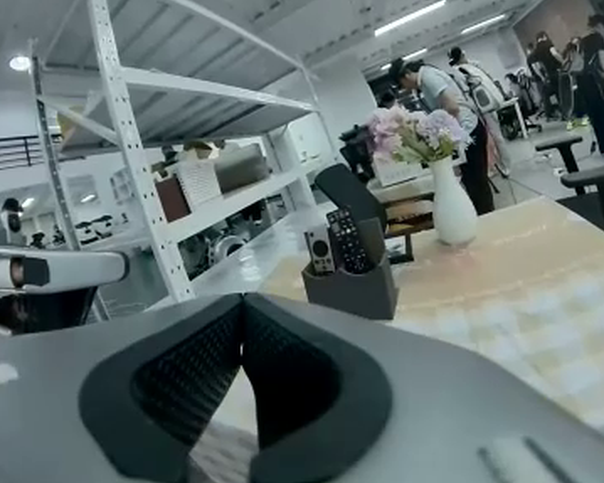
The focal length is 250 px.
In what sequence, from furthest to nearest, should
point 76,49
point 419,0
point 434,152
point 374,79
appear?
point 374,79 > point 419,0 > point 76,49 > point 434,152

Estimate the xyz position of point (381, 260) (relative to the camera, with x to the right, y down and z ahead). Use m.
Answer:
(0.139, 0.035, 0.465)

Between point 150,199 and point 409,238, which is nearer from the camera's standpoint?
point 150,199

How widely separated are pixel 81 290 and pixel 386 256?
45.0 centimetres

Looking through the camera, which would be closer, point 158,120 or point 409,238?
point 409,238

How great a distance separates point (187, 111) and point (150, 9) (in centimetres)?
47.6

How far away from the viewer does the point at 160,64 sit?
1.041 m

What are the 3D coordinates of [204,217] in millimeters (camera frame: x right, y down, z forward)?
(-257, -56, 647)

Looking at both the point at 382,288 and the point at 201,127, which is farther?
the point at 201,127

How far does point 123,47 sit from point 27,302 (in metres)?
1.251

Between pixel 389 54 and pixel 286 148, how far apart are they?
4.111m

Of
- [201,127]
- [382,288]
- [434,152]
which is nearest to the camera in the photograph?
[382,288]

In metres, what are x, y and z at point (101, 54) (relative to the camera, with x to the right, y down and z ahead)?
(-0.471, -0.427, 0.377)

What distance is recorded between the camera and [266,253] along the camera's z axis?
1.399 metres

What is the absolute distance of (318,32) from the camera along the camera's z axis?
3.237 m

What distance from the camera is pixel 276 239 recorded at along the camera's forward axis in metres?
1.647

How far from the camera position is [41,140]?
616 millimetres

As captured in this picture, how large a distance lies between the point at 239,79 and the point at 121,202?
4140mm

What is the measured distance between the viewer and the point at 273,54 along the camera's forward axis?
4.868ft

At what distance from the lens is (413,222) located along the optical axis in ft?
5.969

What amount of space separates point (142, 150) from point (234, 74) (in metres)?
1.533

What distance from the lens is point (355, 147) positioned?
174.49 inches

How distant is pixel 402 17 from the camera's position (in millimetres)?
2787
